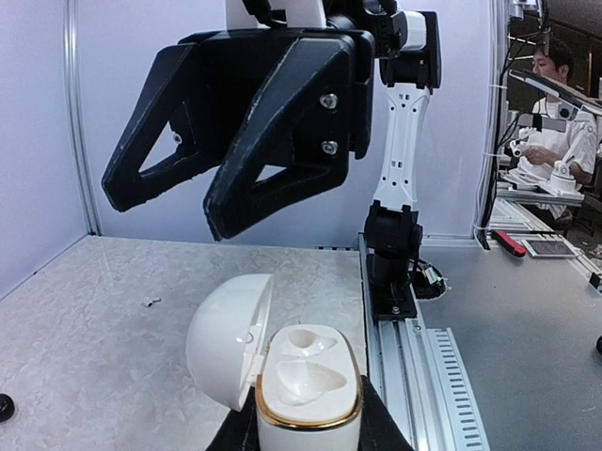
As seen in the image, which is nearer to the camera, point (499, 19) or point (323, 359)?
point (323, 359)

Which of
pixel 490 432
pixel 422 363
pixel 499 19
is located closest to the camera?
pixel 490 432

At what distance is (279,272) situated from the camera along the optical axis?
2.025ft

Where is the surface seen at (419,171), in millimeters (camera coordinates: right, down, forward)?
(256, -120, 692)

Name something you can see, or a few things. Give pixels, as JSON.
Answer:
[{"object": "case", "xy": [306, 390]}, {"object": "lid", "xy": [227, 337]}]

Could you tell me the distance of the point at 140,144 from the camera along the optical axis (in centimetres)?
11.1

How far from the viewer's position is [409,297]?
51.5 cm

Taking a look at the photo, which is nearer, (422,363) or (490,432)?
(490,432)

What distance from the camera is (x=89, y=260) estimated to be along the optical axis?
25.45 inches

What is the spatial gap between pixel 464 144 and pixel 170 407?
0.720 metres

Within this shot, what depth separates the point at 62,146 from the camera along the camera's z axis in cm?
69.1

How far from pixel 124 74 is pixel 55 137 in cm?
24.1

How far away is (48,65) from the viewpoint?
1.919 ft

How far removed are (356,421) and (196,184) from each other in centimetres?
75.8

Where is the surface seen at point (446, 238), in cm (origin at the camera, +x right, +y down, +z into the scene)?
(33.5, 2.8, 72.5)

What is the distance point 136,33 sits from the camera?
24.81 inches

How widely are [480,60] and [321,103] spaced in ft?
2.186

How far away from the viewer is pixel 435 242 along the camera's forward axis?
0.711 metres
